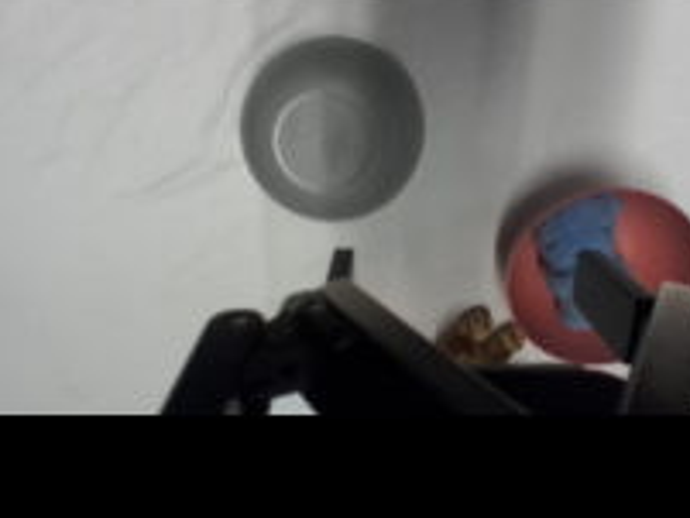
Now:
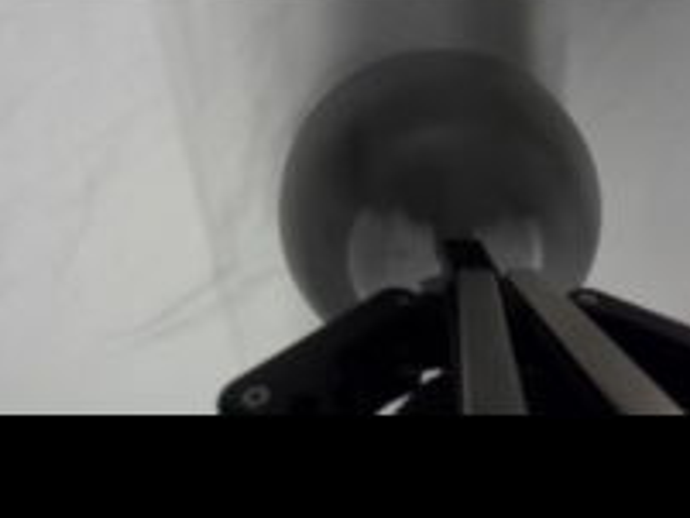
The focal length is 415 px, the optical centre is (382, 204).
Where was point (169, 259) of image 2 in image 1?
[170, 145]
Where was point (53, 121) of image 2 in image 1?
[113, 49]
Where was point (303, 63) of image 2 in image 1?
[266, 36]
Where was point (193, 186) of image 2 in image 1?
[192, 100]
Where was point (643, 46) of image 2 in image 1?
[453, 52]
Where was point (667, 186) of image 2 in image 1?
[467, 135]
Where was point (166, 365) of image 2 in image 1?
[157, 217]
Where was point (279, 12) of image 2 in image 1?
[256, 5]
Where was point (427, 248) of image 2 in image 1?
[314, 134]
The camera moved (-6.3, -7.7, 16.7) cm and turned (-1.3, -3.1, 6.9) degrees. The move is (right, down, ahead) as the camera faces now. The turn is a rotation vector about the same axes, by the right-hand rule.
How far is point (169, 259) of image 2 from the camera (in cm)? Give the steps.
Match in image 1: (170, 145)
Lens distortion: small
Without the rotation = (170, 145) rotated by (1.3, 3.1, -6.9) degrees = (191, 161)
Shift in y = 161 − 259 = -98 px
Pixels from centre = 161 − 204 = -43 px
Depth = (focal length × move down − pixels from centre × move ahead) / shift = (415 × (-7.7) − (-43) × 16.7) / (-98) = (-3195.5 − (-718.1)) / (-98) = -2477.4 / (-98) = 25.3 cm
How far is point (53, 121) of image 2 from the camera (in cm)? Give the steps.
Match in image 1: (113, 49)
Lens distortion: small
Without the rotation = (113, 49) rotated by (1.3, 3.1, -6.9) degrees = (125, 75)
Shift in x = 125 − 53 = 72 px
Pixels from centre = 125 − 382 = -257 px
Depth = (focal length × move right − pixels from centre × move ahead) / shift = (415 × (-6.3) − (-257) × 16.7) / 72 = (-2614.5 − (-4291.9)) / 72 = 1677.4 / 72 = 23.3 cm
